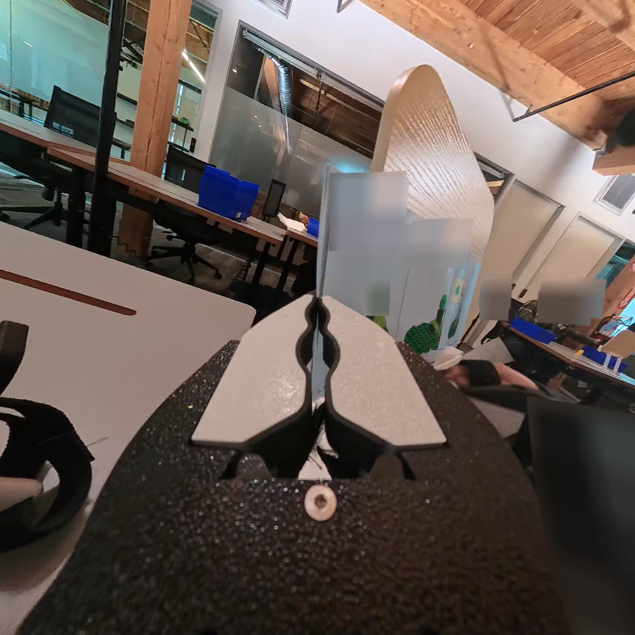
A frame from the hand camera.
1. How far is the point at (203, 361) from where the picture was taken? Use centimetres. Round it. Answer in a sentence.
The camera sees the point at (203, 361) at a depth of 34 cm.
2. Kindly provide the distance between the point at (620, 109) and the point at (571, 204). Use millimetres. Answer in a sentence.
A straight line from the point at (620, 109) to the point at (571, 204) would be 1057 mm long.
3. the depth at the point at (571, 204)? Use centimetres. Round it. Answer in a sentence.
The depth of the point at (571, 204) is 377 cm.
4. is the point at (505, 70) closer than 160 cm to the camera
no
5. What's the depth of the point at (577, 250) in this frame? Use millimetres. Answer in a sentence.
The z-distance from the camera to the point at (577, 250) is 4068 mm.
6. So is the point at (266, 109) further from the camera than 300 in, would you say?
no
